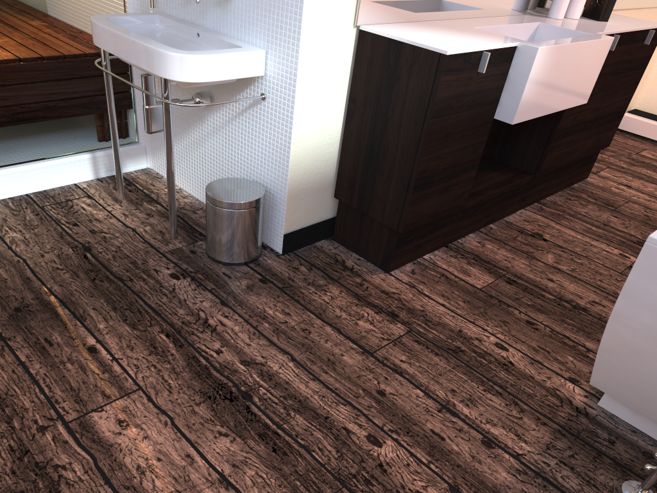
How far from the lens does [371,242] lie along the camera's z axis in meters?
2.26

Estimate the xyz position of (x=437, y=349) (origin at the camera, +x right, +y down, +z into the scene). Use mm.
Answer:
(365, 267, 1895)

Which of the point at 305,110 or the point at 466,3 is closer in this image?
the point at 305,110

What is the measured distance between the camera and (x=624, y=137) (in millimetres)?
4143

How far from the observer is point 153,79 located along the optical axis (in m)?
2.02

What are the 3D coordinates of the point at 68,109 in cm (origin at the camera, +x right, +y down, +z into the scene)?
(-111, -69, 244)

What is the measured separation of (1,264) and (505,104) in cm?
190

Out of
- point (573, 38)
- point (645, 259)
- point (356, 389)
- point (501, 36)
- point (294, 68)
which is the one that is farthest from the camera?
point (573, 38)

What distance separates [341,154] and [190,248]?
697 mm

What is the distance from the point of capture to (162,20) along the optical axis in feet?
7.22

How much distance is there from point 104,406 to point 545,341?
56.8 inches

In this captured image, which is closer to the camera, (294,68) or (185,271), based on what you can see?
(294,68)

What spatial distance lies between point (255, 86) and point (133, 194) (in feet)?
2.92

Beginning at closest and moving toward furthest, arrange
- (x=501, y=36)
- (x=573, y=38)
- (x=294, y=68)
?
(x=294, y=68), (x=501, y=36), (x=573, y=38)

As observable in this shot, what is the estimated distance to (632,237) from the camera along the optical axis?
275cm

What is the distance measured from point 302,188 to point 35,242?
3.40ft

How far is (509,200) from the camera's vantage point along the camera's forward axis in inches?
107

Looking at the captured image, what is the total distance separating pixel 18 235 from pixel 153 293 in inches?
25.8

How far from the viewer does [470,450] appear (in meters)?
1.56

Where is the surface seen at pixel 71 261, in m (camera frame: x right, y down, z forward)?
(-0.94, -0.03, 2.08)

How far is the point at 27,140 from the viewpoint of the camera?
7.83 feet

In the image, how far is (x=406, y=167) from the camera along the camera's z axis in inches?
77.6

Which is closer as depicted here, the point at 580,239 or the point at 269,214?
the point at 269,214
